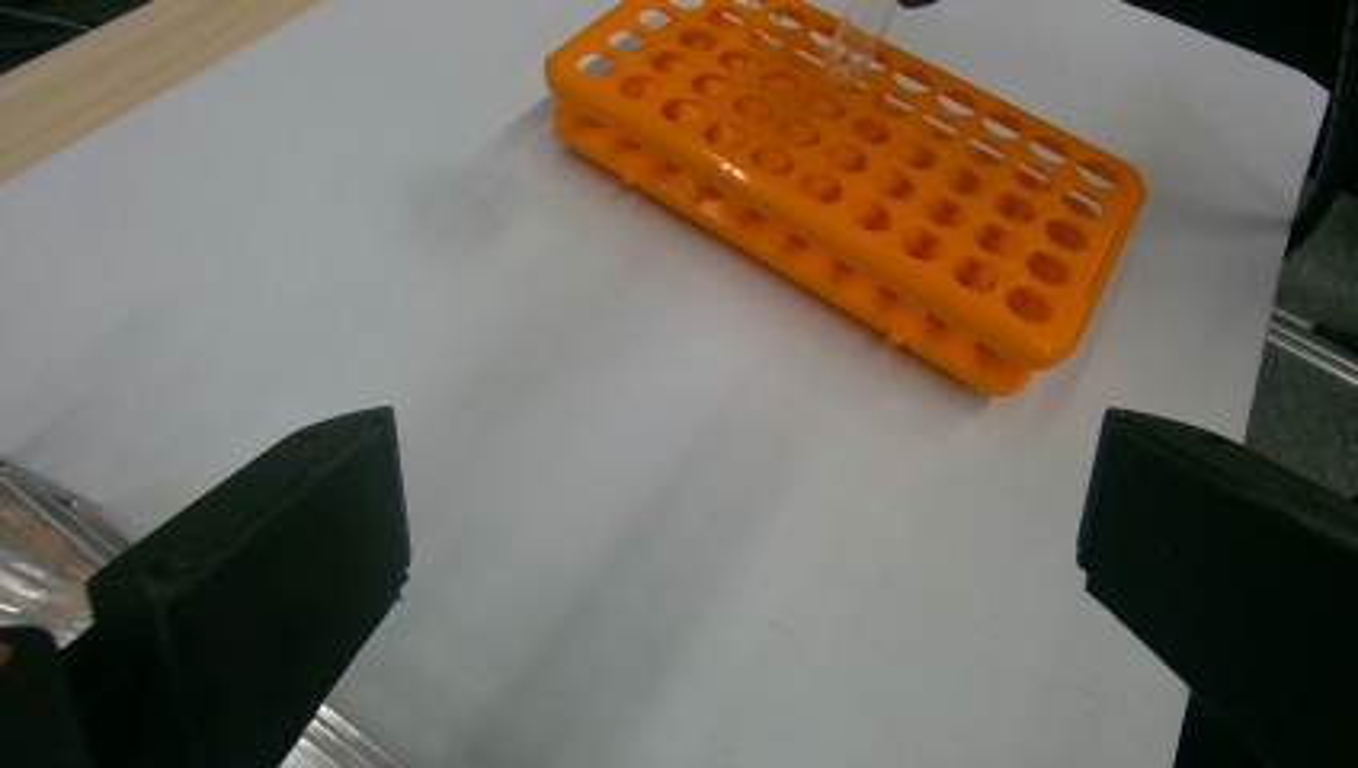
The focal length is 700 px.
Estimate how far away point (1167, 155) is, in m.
0.378
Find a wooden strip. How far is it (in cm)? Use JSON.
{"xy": [81, 84], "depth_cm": 35.7}
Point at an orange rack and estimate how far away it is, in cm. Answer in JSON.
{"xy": [920, 200], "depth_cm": 27.7}
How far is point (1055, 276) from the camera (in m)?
0.270
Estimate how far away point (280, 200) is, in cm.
30.6
